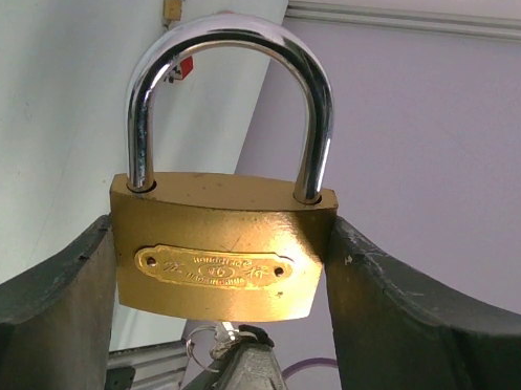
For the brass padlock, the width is 5.4cm.
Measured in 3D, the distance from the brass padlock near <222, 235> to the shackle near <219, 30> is 5.7cm.
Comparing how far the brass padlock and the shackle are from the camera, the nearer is the shackle.
